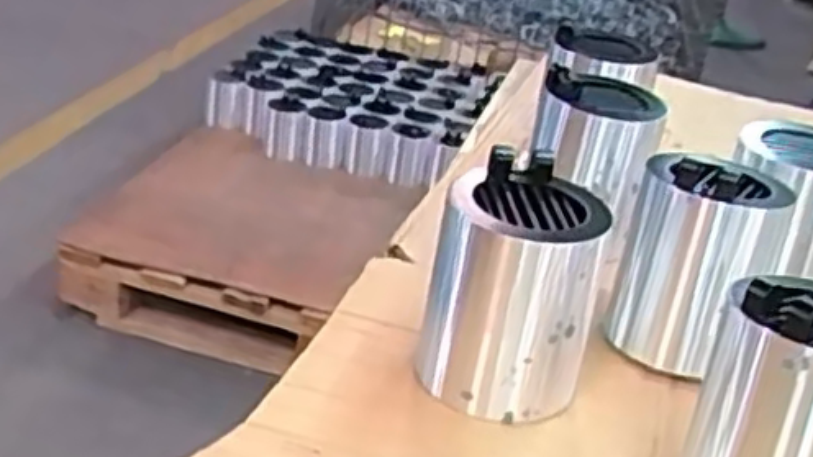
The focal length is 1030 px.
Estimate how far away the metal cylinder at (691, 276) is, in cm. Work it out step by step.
Edge pixels: (728, 159), (668, 374)
True size ≈ 13.4 cm
Size in the image = √((728 - 668)² + (374 - 159)²) = 223 px
Distance from the camera = focal length × true size / size in the image = 1030 × 13.4 / 223 = 61.9 cm
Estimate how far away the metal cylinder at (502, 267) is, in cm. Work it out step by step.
Edge pixels: (545, 152), (490, 421)
True size ≈ 14.9 cm
Size in the image = √((545 - 490)² + (421 - 152)²) = 275 px
Distance from the camera = focal length × true size / size in the image = 1030 × 14.9 / 275 = 55.8 cm
